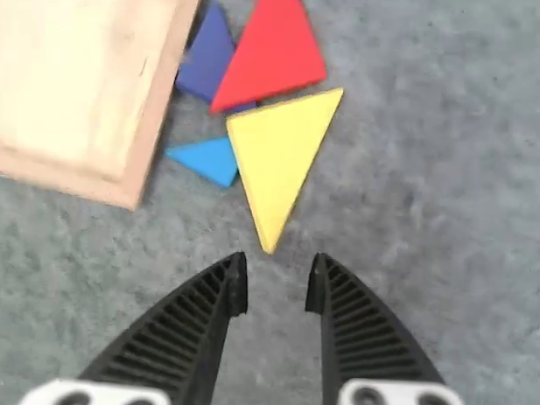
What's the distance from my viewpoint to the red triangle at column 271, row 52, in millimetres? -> 209 mm
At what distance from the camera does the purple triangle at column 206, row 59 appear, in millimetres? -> 200 mm
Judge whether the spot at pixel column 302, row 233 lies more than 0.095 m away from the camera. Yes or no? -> yes
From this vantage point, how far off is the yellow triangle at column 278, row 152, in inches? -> 8.0 in
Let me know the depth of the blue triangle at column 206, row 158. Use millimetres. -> 196 mm
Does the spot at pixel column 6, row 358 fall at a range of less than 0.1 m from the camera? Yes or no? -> no
